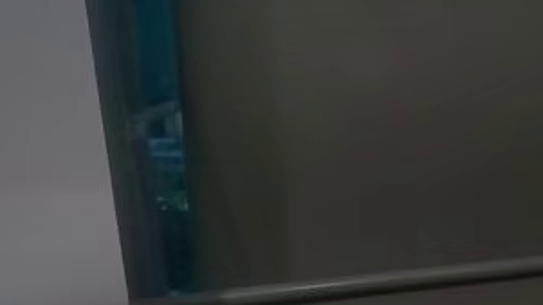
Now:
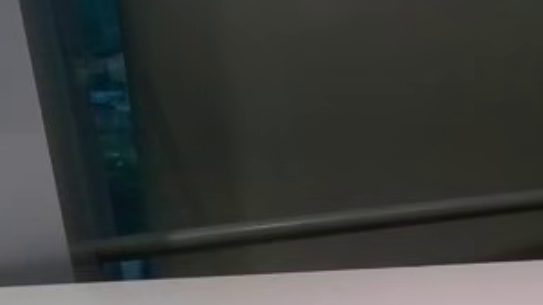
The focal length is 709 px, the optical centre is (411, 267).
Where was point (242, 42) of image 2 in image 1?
[295, 104]
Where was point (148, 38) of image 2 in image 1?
[206, 101]
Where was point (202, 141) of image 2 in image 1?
[253, 199]
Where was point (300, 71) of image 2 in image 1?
[349, 132]
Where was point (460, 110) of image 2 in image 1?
[505, 171]
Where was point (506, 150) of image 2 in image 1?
out of view
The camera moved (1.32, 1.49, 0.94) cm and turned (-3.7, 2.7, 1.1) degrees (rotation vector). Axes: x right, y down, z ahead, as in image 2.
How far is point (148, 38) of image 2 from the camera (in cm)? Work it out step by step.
In image 1: (206, 101)
Lens distortion: small
With the camera's turn undone = (206, 101) rotated by (3.7, -2.7, -1.1) degrees = (162, 53)
Disparity in y = 53 - 38 = 15 px
Pixels from centre = 53 - 267 = -214 px
Depth = (focal length × move down - pixels from centre × move ahead) / disparity = (709 × 1.49 - (-214) × 0.94) / 15 = (1056.41 - (-201.16)) / 15 = 1257.57 / 15 = 83.8 cm
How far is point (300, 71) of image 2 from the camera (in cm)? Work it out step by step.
In image 1: (349, 132)
Lens distortion: small
With the camera's turn undone = (349, 132) rotated by (3.7, -2.7, -1.1) degrees = (311, 85)
Disparity in y = 85 - 71 = 14 px
Pixels from centre = 85 - 267 = -182 px
Depth = (focal length × move down - pixels from centre × move ahead) / disparity = (709 × 1.49 - (-182) × 0.94) / 14 = (1056.41 - (-171.08)) / 14 = 1227.49 / 14 = 87.7 cm
